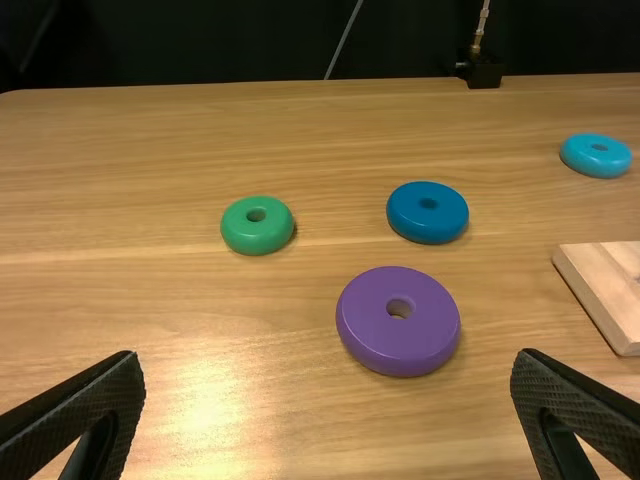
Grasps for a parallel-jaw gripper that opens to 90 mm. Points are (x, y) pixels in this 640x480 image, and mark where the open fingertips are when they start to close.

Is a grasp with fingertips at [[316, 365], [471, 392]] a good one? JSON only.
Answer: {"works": false, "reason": "slips"}

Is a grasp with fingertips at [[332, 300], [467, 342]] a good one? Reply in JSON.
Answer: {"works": true}

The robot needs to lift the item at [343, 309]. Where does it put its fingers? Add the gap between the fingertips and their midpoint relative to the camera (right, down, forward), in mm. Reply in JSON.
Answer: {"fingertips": [[328, 307], [468, 342]], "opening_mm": 90, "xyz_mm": [46, 55, 250]}

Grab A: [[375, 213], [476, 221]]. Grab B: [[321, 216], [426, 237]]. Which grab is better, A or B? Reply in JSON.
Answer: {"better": "A", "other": "finger_hits_object"}

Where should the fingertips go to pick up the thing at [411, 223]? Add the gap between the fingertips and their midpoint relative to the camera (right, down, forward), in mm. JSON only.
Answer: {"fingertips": [[375, 206], [479, 227]], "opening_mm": 88, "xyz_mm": [86, -18, 332]}

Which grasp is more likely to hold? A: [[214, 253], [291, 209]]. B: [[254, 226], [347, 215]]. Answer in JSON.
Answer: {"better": "A", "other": "finger_hits_object"}

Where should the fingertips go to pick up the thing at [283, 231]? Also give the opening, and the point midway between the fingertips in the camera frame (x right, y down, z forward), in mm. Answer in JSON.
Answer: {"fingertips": [[208, 237], [305, 224]], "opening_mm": 79, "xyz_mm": [-53, -6, 318]}

